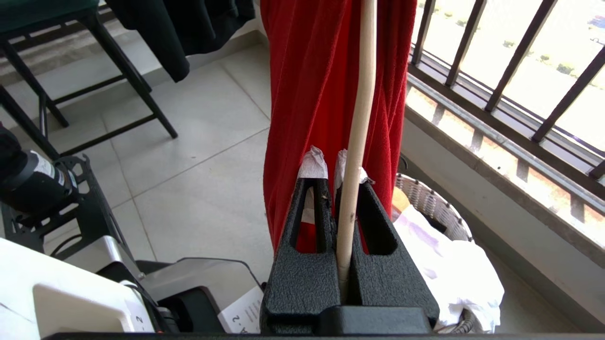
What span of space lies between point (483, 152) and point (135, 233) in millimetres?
1119

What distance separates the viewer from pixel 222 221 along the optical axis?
1.058 meters

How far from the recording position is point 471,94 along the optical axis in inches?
32.98

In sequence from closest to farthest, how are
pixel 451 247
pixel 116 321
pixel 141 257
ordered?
pixel 116 321, pixel 451 247, pixel 141 257

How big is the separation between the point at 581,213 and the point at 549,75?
12.42 inches

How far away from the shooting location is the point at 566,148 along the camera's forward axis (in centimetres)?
70.8

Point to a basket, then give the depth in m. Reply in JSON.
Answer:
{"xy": [439, 213], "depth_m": 0.656}

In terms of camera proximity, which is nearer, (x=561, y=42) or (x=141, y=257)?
(x=561, y=42)

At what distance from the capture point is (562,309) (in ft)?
2.626

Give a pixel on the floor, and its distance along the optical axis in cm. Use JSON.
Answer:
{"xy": [198, 156], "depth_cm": 124.6}

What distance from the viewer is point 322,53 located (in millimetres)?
113

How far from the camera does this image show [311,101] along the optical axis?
0.396ft

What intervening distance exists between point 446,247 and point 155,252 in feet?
2.910

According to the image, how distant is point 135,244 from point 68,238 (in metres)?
0.552

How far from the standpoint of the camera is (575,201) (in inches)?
27.18

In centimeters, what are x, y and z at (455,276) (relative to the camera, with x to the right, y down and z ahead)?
(26.0, 18.5, 52.2)

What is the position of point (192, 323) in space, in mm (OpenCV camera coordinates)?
(-232, 318, 629)

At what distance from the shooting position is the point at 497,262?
0.912m

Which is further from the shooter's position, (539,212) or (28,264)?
(539,212)
